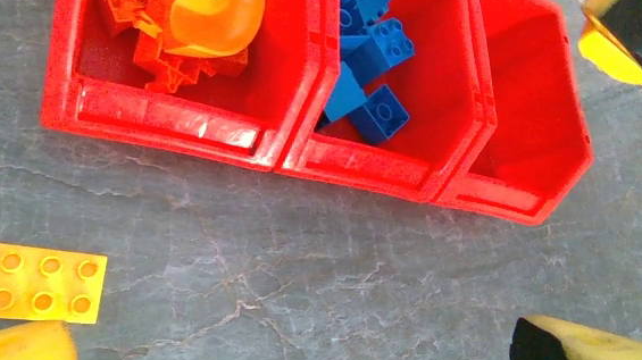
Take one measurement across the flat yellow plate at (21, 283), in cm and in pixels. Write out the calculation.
True span ~ 3.1 cm
Opposite edges: (17, 318), (22, 246)
Span in the image = sqrt((22 - 17)**2 + (318 - 246)**2) = 72 px
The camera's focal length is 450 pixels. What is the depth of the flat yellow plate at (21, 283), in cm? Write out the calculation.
Depth = focal length * true span / span in the image = 450 * 3.1 / 72 = 19.4 cm
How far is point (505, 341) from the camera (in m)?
0.347
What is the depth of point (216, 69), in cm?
27.2
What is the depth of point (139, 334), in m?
0.224
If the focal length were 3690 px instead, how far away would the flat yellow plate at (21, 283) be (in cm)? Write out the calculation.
Depth = focal length * true span / span in the image = 3690 * 3.1 / 72 = 158.9 cm
